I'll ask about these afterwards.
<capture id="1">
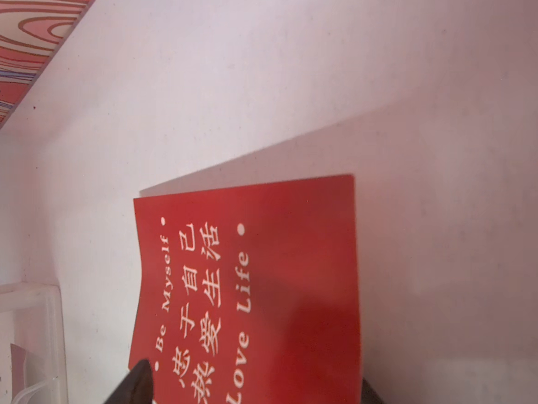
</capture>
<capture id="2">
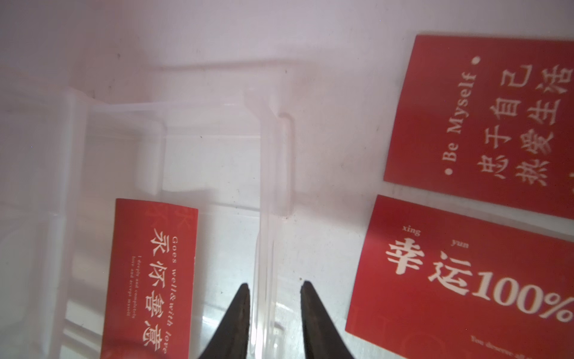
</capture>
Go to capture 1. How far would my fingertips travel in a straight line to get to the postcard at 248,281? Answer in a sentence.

The separation between the fingertips and the postcard at 248,281 measures 26 millimetres.

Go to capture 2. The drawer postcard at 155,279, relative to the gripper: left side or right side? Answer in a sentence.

To reach the drawer postcard at 155,279, the hand has to go left.

